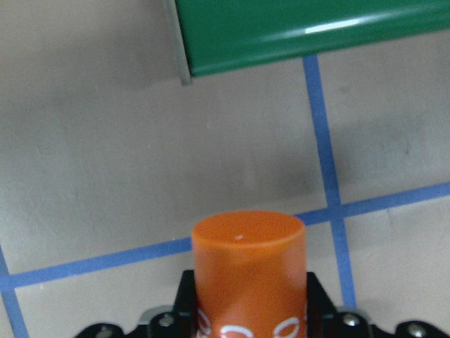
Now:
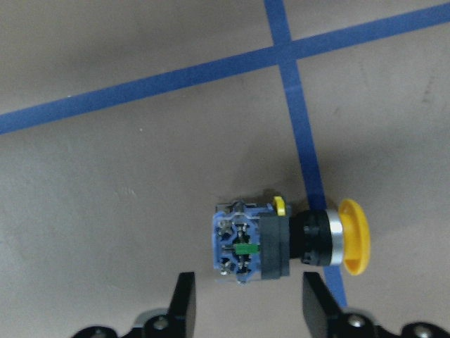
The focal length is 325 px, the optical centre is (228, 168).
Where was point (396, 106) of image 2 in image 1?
[416, 252]
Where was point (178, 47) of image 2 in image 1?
[256, 207]
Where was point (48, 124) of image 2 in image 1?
[156, 259]
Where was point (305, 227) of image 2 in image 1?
out of view
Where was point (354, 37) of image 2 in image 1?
[387, 203]
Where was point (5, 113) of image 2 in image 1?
[124, 251]
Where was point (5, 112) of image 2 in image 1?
[125, 250]
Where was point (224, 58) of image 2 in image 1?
[290, 216]
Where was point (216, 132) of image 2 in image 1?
hidden
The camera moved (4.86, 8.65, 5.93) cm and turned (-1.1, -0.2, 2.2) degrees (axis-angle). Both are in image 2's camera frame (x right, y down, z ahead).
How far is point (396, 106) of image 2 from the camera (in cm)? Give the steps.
Same point in image 1: (416, 252)
Lens distortion: small
Corrected for the turn = (416, 252) rotated by (1.1, 0.2, -2.2) degrees = (420, 238)
Disparity in y = 238 - 106 = 132 px
Pixels from centre = 238 - 168 = 70 px
Depth = (focal length · move down - pixels from centre · move ahead) / disparity = (325 · 8.65 - 70 · 5.93) / 132 = (2811.25 - 415.1) / 132 = 2396.15 / 132 = 18.2 cm
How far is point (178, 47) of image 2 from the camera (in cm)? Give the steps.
Same point in image 1: (256, 207)
Lens distortion: small
Corrected for the turn = (256, 207) rotated by (1.1, 0.2, -2.2) degrees = (258, 200)
Disparity in y = 200 - 47 = 153 px
Pixels from centre = 200 - 168 = 32 px
Depth = (focal length · move down - pixels from centre · move ahead) / disparity = (325 · 8.65 - 32 · 5.93) / 153 = (2811.25 - 189.76) / 153 = 2621.49 / 153 = 17.1 cm
